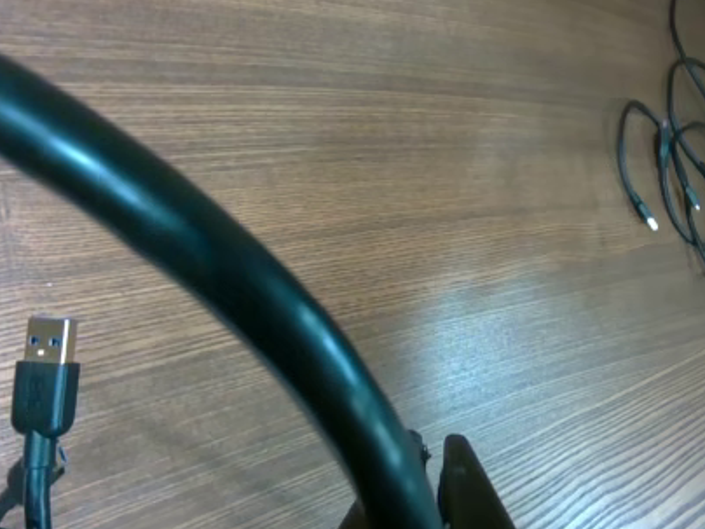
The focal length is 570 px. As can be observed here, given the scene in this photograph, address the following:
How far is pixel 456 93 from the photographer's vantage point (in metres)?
0.445

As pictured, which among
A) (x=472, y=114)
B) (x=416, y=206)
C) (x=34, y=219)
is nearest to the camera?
(x=34, y=219)

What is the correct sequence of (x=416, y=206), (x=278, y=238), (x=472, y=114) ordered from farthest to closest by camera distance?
(x=472, y=114)
(x=416, y=206)
(x=278, y=238)

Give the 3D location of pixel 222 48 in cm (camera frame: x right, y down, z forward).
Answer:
(-7.7, -13.2, 35.7)

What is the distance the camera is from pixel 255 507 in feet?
1.026

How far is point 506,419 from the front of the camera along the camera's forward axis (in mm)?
403

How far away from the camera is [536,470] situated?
406 mm

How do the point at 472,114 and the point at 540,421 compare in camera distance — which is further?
the point at 472,114

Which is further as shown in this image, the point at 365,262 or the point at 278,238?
the point at 365,262

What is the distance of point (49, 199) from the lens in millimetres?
298

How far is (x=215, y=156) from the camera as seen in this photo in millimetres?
342

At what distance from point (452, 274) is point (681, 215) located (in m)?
0.332

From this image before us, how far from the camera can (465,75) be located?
45.3 centimetres

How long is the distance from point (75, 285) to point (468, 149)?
285mm

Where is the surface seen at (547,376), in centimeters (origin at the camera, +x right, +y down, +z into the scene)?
(15.3, 8.8, 43.0)

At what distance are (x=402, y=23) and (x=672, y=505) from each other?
1.562 ft

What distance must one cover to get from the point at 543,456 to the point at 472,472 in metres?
0.379

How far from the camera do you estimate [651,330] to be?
50.6 cm

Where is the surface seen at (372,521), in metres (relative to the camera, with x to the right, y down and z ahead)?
(0.002, 0.026, 0.058)

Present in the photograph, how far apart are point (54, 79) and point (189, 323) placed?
0.142m

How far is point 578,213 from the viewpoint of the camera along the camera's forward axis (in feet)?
1.598

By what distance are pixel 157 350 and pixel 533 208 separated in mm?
306

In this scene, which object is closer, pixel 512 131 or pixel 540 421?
pixel 540 421
